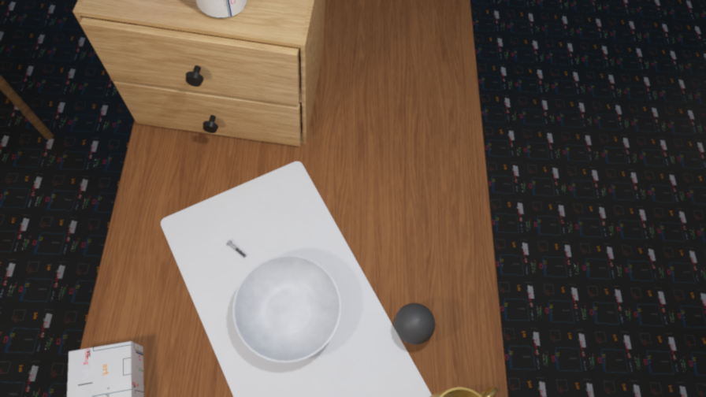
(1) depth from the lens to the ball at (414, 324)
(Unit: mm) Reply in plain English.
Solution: The ball at (414, 324) appears at a camera distance of 798 millimeters.
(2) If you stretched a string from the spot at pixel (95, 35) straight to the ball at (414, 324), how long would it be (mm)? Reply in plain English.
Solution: Taking depth into account, the spot at pixel (95, 35) and the ball at (414, 324) are 653 millimeters apart.
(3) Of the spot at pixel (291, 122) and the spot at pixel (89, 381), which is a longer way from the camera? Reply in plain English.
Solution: Of the spot at pixel (291, 122) and the spot at pixel (89, 381), the more distant from the viewpoint is the spot at pixel (291, 122).
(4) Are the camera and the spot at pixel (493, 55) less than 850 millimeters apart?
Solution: no
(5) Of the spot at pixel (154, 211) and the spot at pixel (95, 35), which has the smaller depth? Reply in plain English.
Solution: Between the spot at pixel (154, 211) and the spot at pixel (95, 35), the lens is nearest to the spot at pixel (95, 35).
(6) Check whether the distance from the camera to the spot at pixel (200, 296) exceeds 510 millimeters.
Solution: yes
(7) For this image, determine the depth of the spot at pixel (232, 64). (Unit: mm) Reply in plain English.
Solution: The spot at pixel (232, 64) lies at roughly 775 millimeters from the camera.
